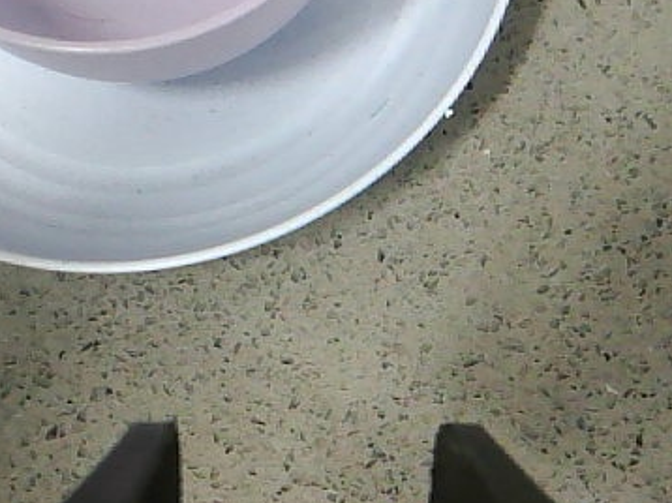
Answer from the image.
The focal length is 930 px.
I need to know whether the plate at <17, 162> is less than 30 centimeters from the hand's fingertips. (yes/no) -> yes
